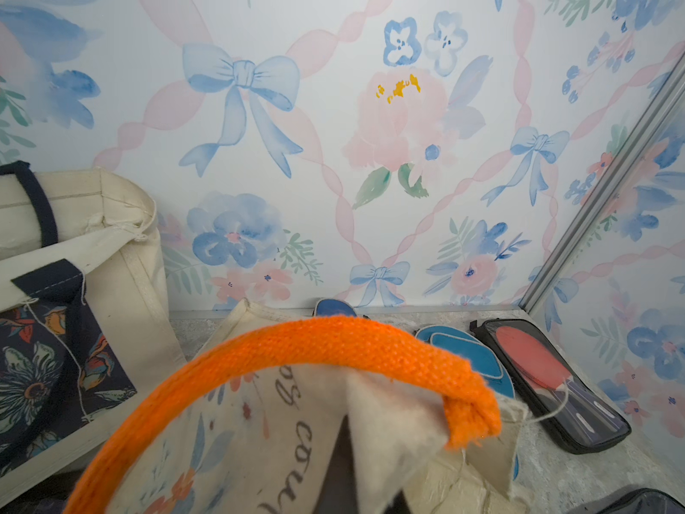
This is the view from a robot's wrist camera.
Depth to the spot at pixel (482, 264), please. 70 cm
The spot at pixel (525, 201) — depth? 63 cm
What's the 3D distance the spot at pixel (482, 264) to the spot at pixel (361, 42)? 53 cm
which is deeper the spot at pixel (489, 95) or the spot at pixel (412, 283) the spot at pixel (412, 283)
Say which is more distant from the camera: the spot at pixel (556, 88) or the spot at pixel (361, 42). the spot at pixel (556, 88)
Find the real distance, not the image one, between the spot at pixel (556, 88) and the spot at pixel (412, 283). 45 cm
